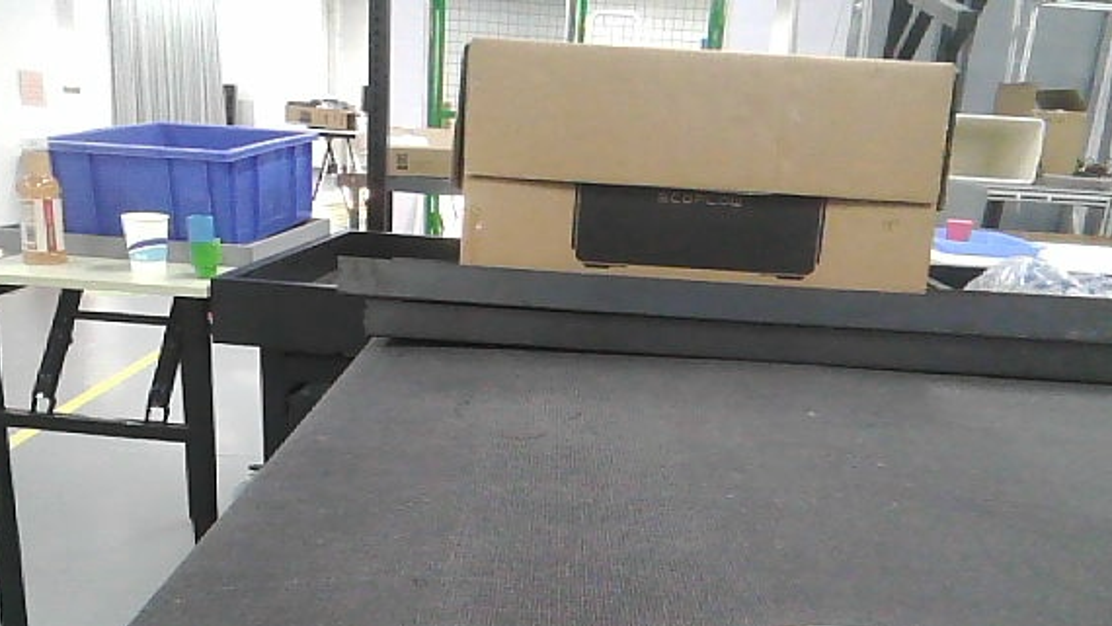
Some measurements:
Compared with the box @ 691,156, the blue bin @ 184,176 is, in distance from the camera, farther.
to get centred horizontally in the frame, the blue bin @ 184,176 needs to go right.
The horizontal direction the box @ 691,156 must move in the image to reach the blue bin @ 184,176 is left.
